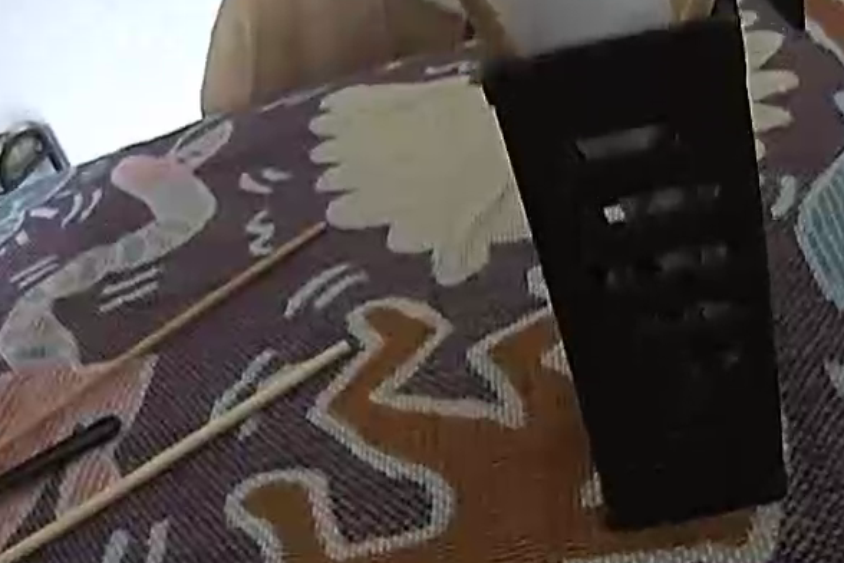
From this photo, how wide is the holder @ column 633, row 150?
about 44 millimetres

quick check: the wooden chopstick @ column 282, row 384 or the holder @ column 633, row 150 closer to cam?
the holder

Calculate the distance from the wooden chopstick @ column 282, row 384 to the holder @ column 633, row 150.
about 181 millimetres

